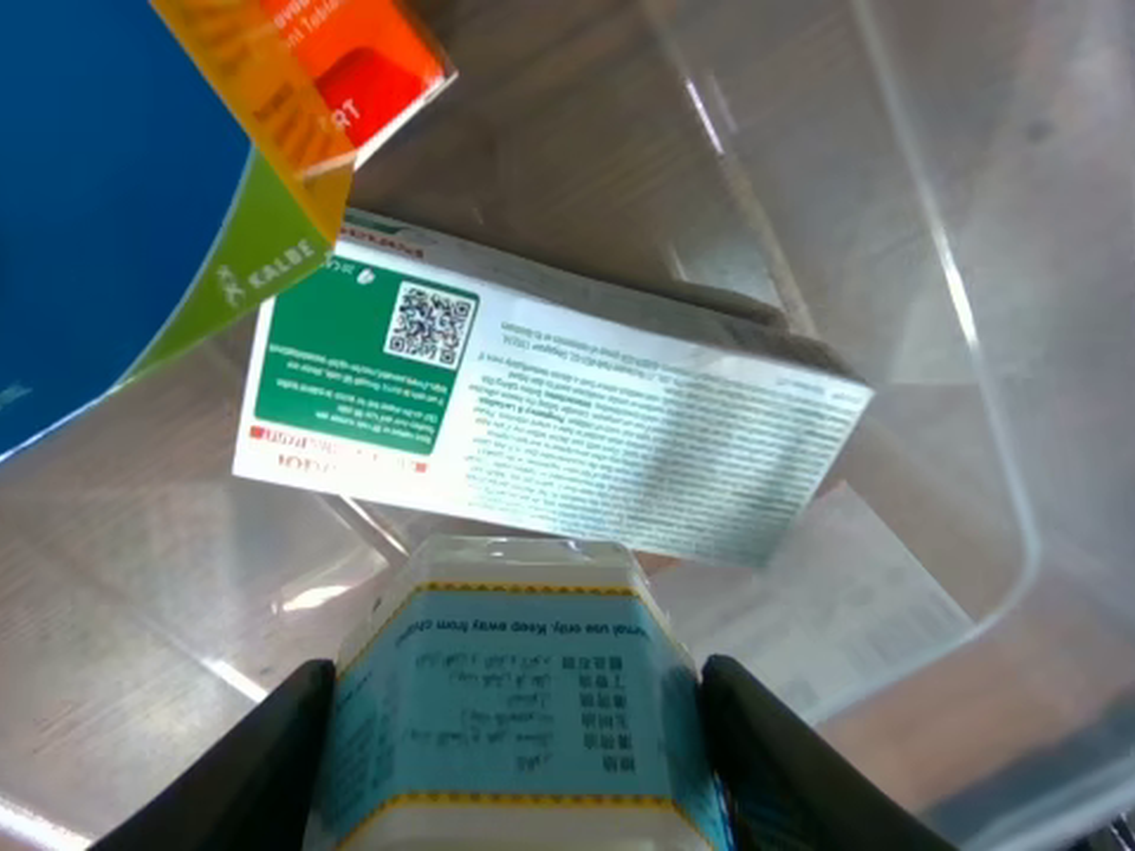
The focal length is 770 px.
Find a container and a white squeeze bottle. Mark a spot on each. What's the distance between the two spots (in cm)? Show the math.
Container: pixel (899, 166), depth ≈ 17.1 cm
White squeeze bottle: pixel (516, 743), depth ≈ 6.7 cm
Difference in the image plane ≈ 12.0 cm
Depth difference = 17.1 - 6.7 = 10.4 cm
Straight-line distance = √(difference in the image plane² + depth difference²) = √(12.0² + 10.4²) = 15.9 cm
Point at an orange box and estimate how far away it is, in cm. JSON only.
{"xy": [365, 48], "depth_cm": 10.4}
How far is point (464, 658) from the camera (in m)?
0.074
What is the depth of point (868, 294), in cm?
18.6
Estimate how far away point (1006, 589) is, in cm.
24.8
